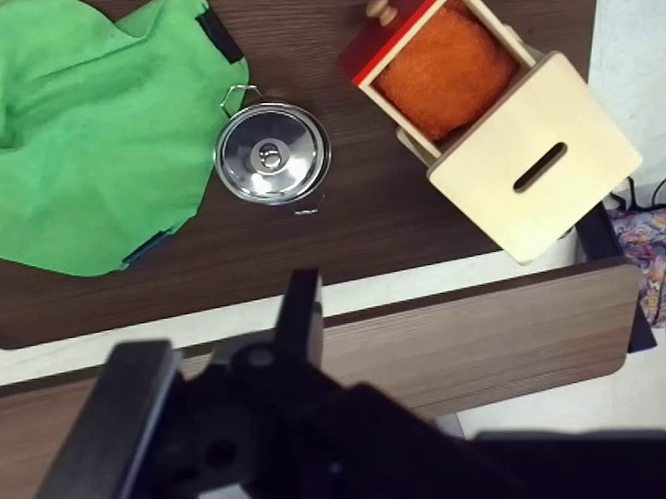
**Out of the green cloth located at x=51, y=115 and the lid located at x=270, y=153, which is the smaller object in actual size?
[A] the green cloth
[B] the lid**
[B] the lid

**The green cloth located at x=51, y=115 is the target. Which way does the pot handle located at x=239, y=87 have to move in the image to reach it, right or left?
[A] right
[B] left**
[B] left

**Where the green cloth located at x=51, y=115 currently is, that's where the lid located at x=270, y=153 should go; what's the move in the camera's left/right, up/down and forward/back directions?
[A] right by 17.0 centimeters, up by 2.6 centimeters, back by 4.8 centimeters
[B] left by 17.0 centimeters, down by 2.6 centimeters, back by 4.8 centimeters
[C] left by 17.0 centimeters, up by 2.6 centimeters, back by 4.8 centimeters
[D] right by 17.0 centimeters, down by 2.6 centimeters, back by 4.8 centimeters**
[C] left by 17.0 centimeters, up by 2.6 centimeters, back by 4.8 centimeters

